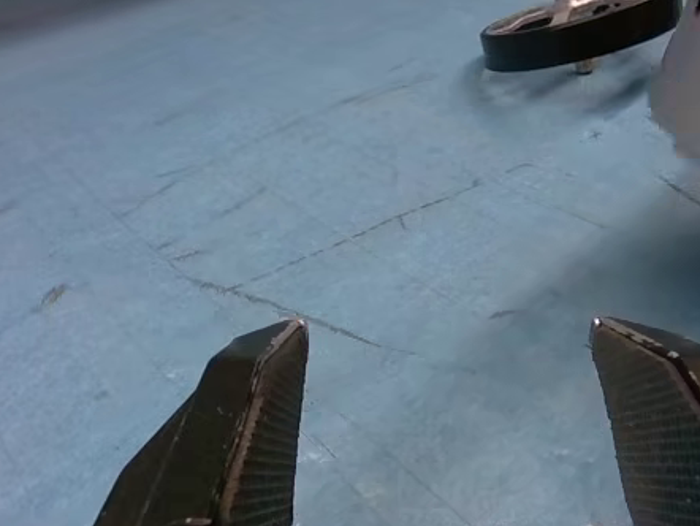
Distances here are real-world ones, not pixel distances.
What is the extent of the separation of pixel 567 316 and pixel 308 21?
0.281 metres

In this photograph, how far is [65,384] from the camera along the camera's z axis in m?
0.171

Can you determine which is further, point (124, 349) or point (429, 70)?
point (429, 70)

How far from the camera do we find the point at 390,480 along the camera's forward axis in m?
0.133

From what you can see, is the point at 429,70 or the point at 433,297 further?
the point at 429,70

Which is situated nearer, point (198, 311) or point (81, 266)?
point (198, 311)

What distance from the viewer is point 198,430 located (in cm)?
7.3

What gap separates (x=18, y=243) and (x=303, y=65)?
163 millimetres

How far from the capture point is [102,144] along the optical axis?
28.3 cm

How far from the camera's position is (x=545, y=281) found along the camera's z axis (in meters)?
0.174

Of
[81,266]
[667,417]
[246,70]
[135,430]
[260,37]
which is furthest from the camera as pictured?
[260,37]

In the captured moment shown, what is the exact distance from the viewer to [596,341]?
0.361ft

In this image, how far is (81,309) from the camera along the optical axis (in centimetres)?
19.5

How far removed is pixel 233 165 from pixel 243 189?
21mm

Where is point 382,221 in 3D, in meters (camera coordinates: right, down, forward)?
(0.011, -0.014, 0.209)

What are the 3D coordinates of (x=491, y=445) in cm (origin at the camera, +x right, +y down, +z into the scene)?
(3.2, 4.1, 13.6)

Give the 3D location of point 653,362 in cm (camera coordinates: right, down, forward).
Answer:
(4.1, 1.3, 8.1)

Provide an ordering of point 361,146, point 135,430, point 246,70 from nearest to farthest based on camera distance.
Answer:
point 135,430, point 361,146, point 246,70

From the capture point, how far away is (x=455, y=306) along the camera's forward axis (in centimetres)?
17.2

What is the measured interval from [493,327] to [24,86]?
30.8 centimetres

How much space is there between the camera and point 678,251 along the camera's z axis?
175 mm

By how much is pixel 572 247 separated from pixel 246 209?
0.370ft

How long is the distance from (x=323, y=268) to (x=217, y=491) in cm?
13.1
